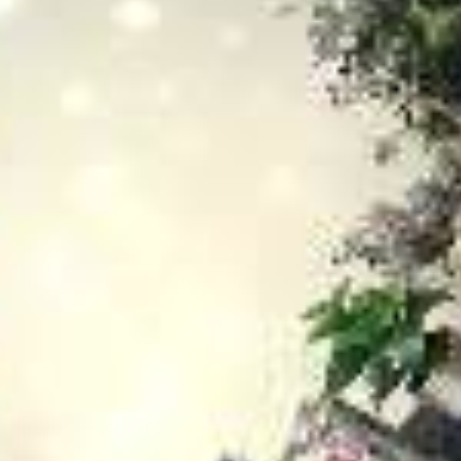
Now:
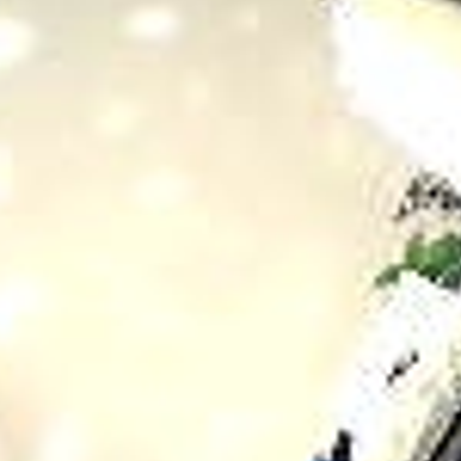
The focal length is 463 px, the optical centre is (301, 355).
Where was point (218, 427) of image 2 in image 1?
[123, 416]
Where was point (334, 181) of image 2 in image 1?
[278, 209]
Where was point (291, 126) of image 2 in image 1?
[250, 152]
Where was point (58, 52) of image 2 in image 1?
[52, 30]
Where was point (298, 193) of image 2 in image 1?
[243, 213]
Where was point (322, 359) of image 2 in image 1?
[235, 366]
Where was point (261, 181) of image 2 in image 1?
[212, 195]
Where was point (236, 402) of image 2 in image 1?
[145, 394]
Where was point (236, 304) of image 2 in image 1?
[164, 302]
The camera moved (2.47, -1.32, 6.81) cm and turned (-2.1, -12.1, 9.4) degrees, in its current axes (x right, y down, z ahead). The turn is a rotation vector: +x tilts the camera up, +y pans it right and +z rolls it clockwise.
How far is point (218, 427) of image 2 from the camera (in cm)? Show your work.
Match in image 1: (123, 416)
Lens distortion: too large to triangulate
Depth by eye ≈ 104.0 cm
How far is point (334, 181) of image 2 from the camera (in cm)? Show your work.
Match in image 1: (278, 209)
Lens distortion: too large to triangulate
Depth by eye ≈ 62.6 cm
